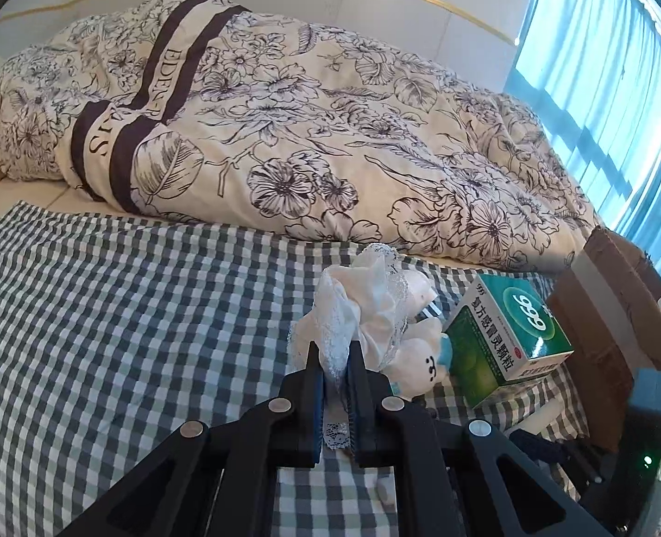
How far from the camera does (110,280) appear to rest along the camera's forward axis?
215 millimetres

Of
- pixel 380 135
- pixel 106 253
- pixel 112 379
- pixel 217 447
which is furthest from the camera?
pixel 380 135

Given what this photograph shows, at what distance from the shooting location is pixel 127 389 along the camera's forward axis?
0.501 ft

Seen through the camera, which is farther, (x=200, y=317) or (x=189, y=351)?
(x=200, y=317)

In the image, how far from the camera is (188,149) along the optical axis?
0.886 ft

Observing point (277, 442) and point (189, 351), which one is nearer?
point (277, 442)

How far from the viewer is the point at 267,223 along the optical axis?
288 mm

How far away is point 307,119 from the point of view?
0.396 metres

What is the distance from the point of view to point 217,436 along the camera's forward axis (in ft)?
0.217

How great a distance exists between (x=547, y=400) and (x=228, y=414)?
0.303 metres

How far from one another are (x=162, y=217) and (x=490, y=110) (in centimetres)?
62.9

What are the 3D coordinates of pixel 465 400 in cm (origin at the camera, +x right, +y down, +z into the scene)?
(11.4, 11.0, 20.4)

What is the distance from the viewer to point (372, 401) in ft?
0.260

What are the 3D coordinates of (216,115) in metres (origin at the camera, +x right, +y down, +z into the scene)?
(-0.175, -0.237, 0.371)

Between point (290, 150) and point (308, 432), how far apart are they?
313 mm

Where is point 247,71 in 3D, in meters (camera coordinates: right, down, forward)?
(-0.156, -0.374, 0.431)

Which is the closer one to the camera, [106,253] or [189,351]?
[189,351]

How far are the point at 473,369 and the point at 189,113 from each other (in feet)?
1.675

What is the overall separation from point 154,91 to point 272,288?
1.517ft

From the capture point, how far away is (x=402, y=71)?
485 millimetres

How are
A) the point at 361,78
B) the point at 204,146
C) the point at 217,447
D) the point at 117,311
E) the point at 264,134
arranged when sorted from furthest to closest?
1. the point at 361,78
2. the point at 264,134
3. the point at 204,146
4. the point at 117,311
5. the point at 217,447

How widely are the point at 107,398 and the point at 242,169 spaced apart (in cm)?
24.8

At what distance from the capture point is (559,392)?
0.703 feet
